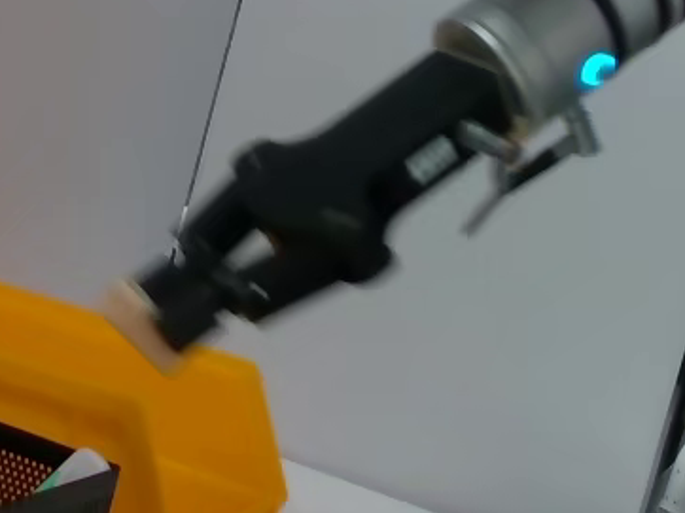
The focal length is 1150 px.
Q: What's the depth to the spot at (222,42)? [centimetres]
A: 90.7 cm
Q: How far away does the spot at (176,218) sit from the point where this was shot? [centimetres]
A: 91.6 cm
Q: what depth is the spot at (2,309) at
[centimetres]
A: 62.2 cm
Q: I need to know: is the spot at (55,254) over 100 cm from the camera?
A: nope
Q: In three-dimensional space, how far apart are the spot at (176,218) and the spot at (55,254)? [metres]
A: 0.153 m
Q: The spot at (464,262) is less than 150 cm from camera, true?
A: yep
